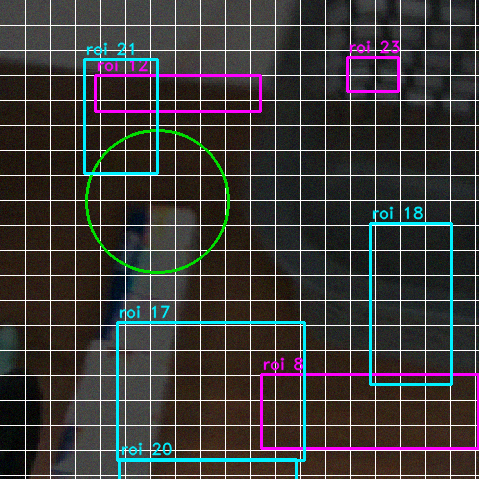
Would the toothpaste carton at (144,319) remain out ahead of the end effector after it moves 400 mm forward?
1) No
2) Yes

1

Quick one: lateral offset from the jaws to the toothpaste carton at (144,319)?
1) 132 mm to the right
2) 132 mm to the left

2

